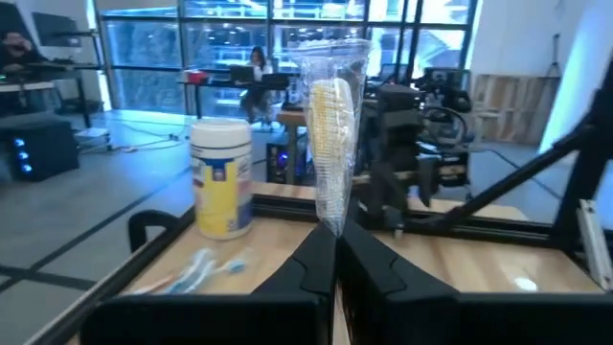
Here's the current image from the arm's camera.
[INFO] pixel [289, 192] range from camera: 0.79 m.
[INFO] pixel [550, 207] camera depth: 2.71 m.
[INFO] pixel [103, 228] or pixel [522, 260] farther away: Pixel [103, 228].
